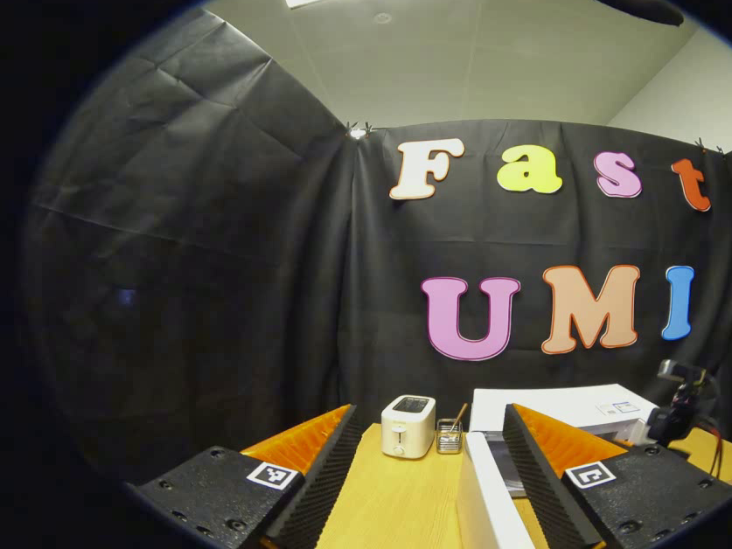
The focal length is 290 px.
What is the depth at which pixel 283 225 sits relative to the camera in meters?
0.81

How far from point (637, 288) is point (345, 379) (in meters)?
1.06

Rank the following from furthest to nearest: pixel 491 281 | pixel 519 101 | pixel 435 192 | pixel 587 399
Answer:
pixel 519 101 → pixel 435 192 → pixel 491 281 → pixel 587 399

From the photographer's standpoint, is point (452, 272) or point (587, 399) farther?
point (452, 272)

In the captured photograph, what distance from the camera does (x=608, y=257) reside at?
61.9 centimetres

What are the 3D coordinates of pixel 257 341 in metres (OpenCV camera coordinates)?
(-0.293, 0.192, 0.680)

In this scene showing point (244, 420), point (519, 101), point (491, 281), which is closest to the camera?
point (244, 420)

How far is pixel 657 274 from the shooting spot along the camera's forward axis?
0.53 m

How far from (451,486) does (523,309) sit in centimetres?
61.4

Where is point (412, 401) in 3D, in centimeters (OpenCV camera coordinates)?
(11.3, 41.0, 71.1)

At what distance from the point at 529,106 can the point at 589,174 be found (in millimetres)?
1473

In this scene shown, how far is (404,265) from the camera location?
95.1cm

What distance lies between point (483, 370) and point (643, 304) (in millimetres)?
591

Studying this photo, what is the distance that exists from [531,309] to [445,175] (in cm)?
63.0

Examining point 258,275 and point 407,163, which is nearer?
point 258,275

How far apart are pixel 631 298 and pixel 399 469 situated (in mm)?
891

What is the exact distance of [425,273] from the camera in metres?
0.91

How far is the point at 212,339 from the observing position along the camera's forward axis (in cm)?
55.6

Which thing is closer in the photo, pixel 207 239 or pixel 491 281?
pixel 207 239

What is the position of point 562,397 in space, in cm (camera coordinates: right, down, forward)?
(42.3, 32.2, 45.5)

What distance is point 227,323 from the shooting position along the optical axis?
60.3 centimetres

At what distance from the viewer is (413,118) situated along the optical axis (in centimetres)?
209.2

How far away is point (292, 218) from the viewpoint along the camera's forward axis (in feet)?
2.79
